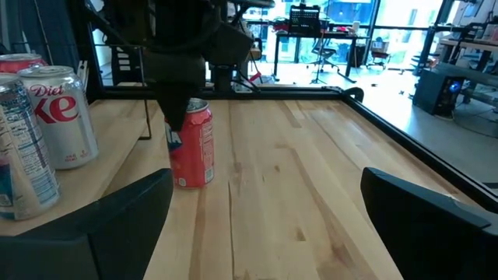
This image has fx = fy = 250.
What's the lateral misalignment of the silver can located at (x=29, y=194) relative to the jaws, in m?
It comes to 0.233 m left.

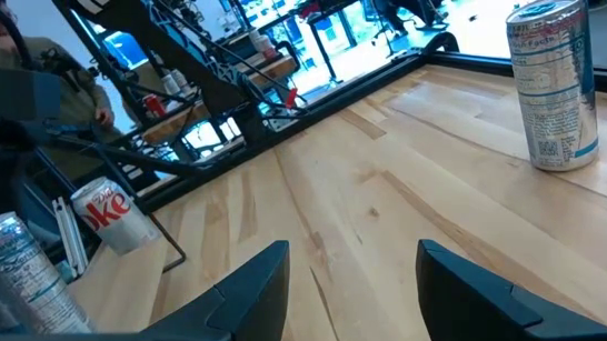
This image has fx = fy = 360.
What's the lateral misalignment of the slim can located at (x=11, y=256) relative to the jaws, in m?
It comes to 0.242 m left.

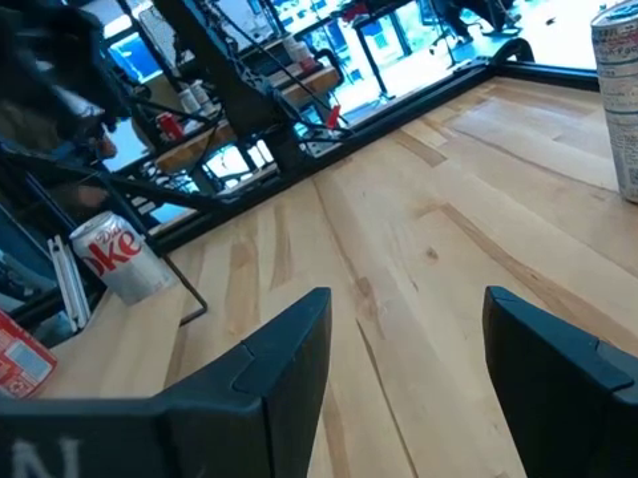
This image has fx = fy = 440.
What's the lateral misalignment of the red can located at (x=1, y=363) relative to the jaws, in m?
It comes to 0.329 m left.

